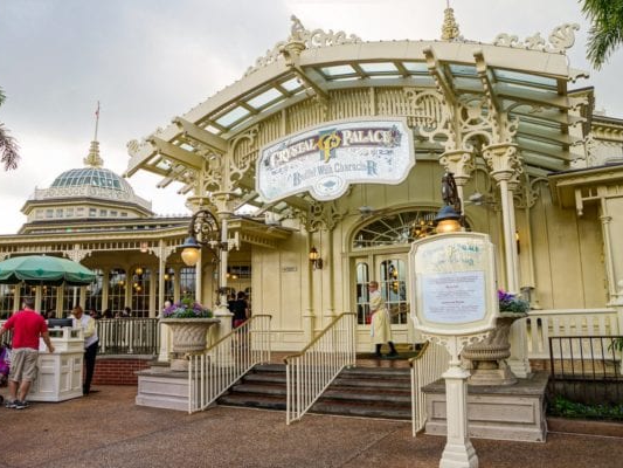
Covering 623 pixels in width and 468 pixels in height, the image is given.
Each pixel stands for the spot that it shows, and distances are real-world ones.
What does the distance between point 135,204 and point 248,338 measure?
2263 centimetres

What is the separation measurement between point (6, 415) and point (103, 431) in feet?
7.47

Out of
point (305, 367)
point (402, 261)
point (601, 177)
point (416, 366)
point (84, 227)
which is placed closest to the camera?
point (416, 366)

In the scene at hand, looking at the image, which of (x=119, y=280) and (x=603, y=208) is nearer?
(x=603, y=208)

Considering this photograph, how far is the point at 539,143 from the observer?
33.3ft

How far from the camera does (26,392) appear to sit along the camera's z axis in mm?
8339

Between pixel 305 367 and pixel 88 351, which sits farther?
pixel 88 351

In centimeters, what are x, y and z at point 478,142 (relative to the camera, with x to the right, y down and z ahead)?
(323, -177, 964)

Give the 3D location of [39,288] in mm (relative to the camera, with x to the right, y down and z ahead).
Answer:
(-9882, 1972, 18357)

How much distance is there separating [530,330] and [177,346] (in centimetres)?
560

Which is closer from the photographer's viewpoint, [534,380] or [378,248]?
[534,380]

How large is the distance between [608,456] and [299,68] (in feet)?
22.5

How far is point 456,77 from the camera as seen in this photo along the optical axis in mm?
8098

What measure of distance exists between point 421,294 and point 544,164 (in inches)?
289

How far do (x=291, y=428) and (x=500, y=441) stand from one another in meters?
2.49

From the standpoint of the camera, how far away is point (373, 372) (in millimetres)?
7791

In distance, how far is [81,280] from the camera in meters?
11.6

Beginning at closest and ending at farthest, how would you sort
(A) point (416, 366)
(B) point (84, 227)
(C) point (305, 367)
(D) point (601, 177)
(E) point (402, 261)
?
(A) point (416, 366), (C) point (305, 367), (D) point (601, 177), (E) point (402, 261), (B) point (84, 227)

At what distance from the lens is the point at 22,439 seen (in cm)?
613

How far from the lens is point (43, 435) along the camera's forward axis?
6306 millimetres

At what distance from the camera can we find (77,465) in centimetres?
499

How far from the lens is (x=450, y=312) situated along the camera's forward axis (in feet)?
14.7

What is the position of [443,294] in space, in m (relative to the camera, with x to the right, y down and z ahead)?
(1.21, 0.55, 4.57)
